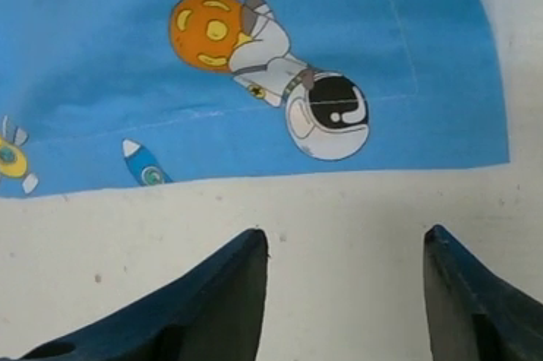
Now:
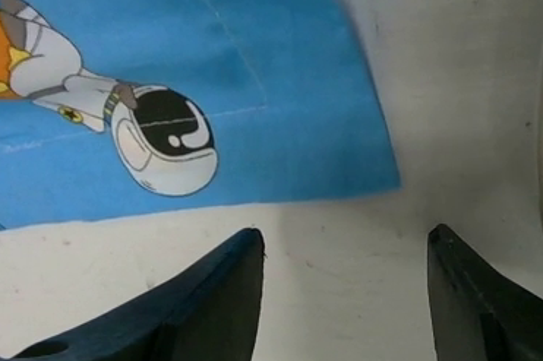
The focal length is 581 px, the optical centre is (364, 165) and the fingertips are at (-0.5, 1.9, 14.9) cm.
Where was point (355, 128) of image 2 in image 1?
[481, 115]
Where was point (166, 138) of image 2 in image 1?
[329, 114]
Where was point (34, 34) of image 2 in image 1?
[261, 24]
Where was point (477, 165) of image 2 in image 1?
out of view
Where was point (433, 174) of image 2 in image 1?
[535, 153]
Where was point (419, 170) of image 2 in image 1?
[524, 149]
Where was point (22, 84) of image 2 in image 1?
[237, 60]
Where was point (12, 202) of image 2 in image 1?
[183, 159]
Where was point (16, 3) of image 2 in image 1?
[257, 1]
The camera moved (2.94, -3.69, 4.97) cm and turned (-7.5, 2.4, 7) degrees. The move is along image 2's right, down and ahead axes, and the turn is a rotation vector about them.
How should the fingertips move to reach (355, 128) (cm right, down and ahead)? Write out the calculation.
Same point in image 1: (481, 115)
Lens distortion: small
Corrected for the turn = (481, 115) rotated by (7.5, -2.4, -7) degrees = (446, 25)
Parallax in y = 25 − 128 = -103 px
Pixels from centre = 25 − 165 = -140 px
Depth = (focal length × move down − pixels from centre × move ahead) ÷ parallax = (581 × (-3.69) − (-140) × 4.97) ÷ (-103) = (-2143.89 − (-695.8)) ÷ (-103) = -1448.09 ÷ (-103) = 14.1 cm
Right of the camera = (x − centre x) × depth ÷ focal length = (355 − 364) × 14.1 ÷ 581 = -0.2 cm
Down from the camera = (y − centre y) × depth ÷ focal length = (128 − 165) × 14.1 ÷ 581 = -0.9 cm
Offset = (right, down, depth) − fingertips = (-0.2, -0.9, 14.1) − (-0.5, 1.9, 14.9) = (0.3, -2.8, -0.8) cm
Between the fingers? no
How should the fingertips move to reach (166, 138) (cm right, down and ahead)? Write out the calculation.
Same point in image 1: (329, 114)
Lens distortion: small
Corrected for the turn = (329, 114) rotated by (7.5, -2.4, -7) degrees = (293, 42)
Parallax in x = 293 − 166 = 127 px
Pixels from centre = 293 − 364 = -71 px
Depth = (focal length × move right − pixels from centre × move ahead) ÷ parallax = (581 × 2.94 − (-71) × 4.97) ÷ 127 = (1708.14 − (-352.87)) ÷ 127 = 2061.01 ÷ 127 = 16.2 cm
Right of the camera = (x − centre x) × depth ÷ focal length = (166 − 364) × 16.2 ÷ 581 = -5.5 cm
Down from the camera = (y − centre y) × depth ÷ focal length = (138 − 165) × 16.2 ÷ 581 = -0.8 cm
Offset = (right, down, depth) − fingertips = (-5.5, -0.8, 16.2) − (-0.5, 1.9, 14.9) = (-5.0, -2.7, 1.3) cm
Between the fingers? no
